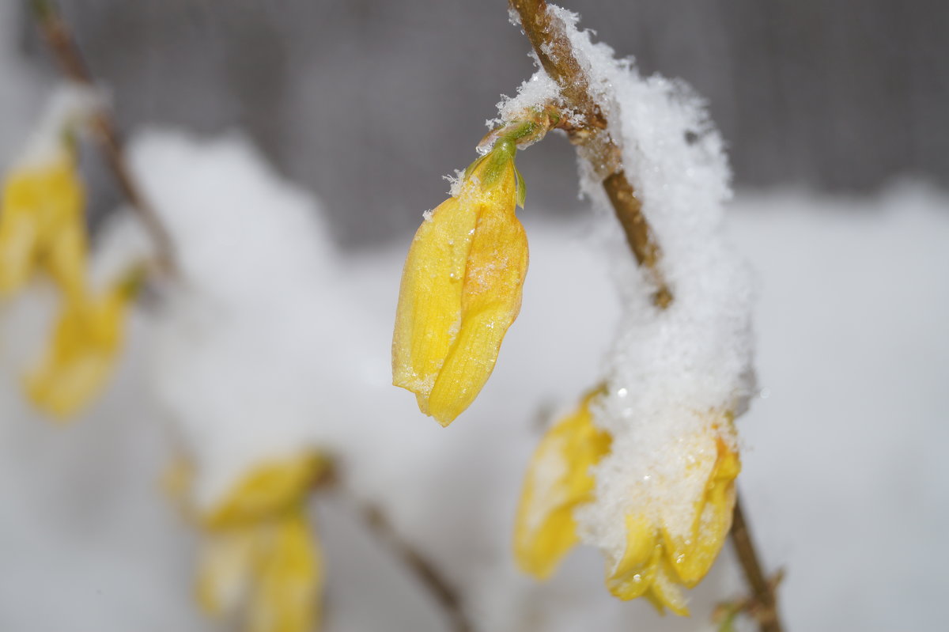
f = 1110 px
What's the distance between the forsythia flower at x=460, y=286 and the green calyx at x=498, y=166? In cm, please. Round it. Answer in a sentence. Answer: That's roughly 1 centimeter.
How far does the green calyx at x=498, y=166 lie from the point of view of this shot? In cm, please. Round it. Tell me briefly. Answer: About 9 centimeters from the camera.
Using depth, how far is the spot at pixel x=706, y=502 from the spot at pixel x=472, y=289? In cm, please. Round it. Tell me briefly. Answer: Roughly 3 centimeters.
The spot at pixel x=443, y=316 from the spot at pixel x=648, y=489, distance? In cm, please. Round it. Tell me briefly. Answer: Best guess: 3 centimeters.
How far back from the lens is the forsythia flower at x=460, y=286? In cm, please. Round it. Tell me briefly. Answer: Close to 9 centimeters.
